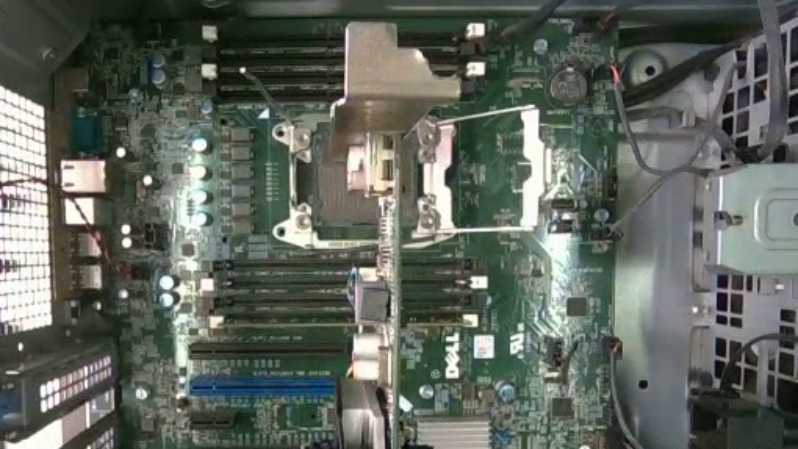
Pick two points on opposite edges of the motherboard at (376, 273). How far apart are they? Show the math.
Physical span ≈ 30.1 cm
Edge pixels: (73, 276), (613, 272)
Apparent span = √((613 − 73)² + (276 − 272)²) = 540 px
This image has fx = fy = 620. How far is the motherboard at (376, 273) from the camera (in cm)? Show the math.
Depth = focal length × physical span ÷ apparent span = 620 × 30.1 ÷ 540 = 34.6 cm
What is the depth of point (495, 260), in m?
0.349
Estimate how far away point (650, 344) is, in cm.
36.5
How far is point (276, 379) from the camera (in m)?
0.353
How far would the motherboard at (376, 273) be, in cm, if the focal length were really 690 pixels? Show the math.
Depth = focal length × physical span ÷ apparent span = 690 × 30.1 ÷ 540 = 38.5 cm
